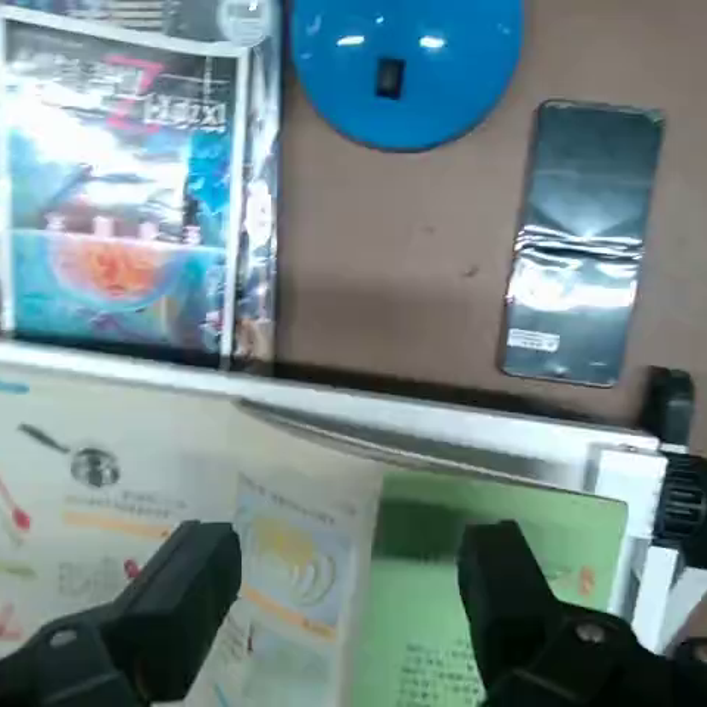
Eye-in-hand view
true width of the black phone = 7.5 cm
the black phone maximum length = 16.6 cm
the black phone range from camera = 33.9 cm
